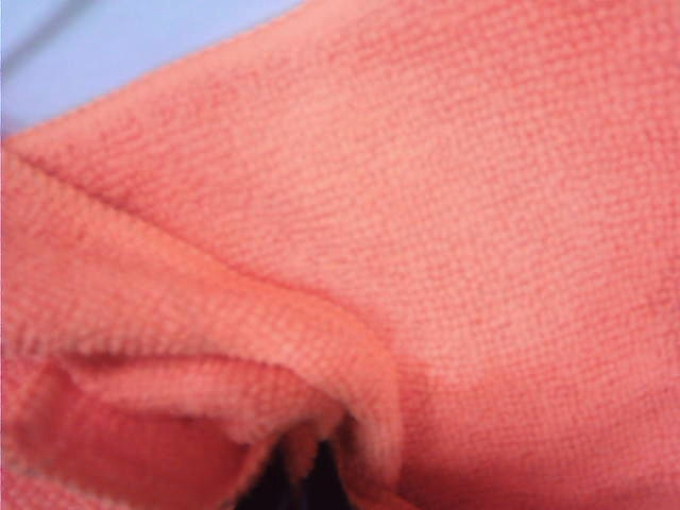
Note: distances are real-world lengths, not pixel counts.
Point (x=94, y=386) and point (x=633, y=491) are eleven centimetres apart.
The range from the camera to point (x=529, y=204) is nine centimetres.
The camera sees point (x=633, y=491) at a depth of ten centimetres.
The distance separating point (x=489, y=123) and point (x=219, y=67) is roughly five centimetres.
Seen from the camera, point (x=256, y=149) lies at a depth of nine centimetres.
Point (x=489, y=123) lies at roughly nine centimetres from the camera.
